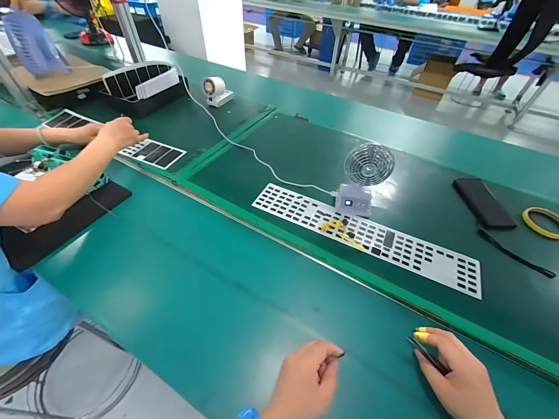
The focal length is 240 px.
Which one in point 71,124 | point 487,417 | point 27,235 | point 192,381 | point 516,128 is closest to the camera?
point 487,417

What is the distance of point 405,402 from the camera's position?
0.355 m

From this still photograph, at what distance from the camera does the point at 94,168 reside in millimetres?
546

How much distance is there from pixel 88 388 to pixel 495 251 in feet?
4.504

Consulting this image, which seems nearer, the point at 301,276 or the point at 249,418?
the point at 249,418

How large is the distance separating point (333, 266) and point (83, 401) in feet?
3.617

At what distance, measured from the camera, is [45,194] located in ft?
1.469

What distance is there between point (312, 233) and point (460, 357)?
11.88 inches

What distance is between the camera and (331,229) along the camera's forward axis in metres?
0.536

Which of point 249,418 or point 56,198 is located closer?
point 249,418

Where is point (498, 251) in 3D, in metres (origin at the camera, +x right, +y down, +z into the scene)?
(0.451, 0.087, 0.503)

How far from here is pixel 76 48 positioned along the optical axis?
1.642 metres

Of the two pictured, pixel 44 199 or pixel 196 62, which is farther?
pixel 196 62

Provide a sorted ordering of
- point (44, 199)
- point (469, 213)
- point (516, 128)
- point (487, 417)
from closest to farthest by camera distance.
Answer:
point (487, 417) → point (44, 199) → point (469, 213) → point (516, 128)

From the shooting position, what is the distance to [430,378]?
34.3 cm

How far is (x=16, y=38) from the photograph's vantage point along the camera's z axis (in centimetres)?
73.5

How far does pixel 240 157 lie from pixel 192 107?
467mm

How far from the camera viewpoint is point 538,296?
0.479m

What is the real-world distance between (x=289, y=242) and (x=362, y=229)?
0.168 metres

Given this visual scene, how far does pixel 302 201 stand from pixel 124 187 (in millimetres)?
445

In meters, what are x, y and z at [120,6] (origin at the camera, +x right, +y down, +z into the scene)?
(-0.569, -0.727, 0.873)

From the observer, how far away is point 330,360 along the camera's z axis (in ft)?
1.188

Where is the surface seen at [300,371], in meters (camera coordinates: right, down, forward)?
(0.027, 0.209, 0.315)
